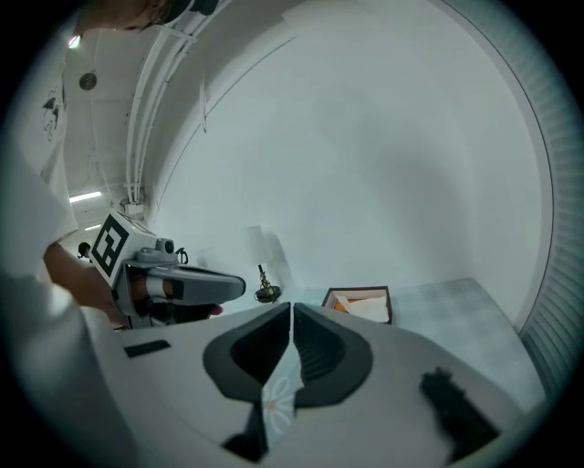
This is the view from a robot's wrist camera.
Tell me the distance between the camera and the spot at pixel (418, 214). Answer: roughly 38.2 cm
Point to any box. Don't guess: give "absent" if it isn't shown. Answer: (358, 303)
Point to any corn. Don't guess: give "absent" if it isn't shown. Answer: absent
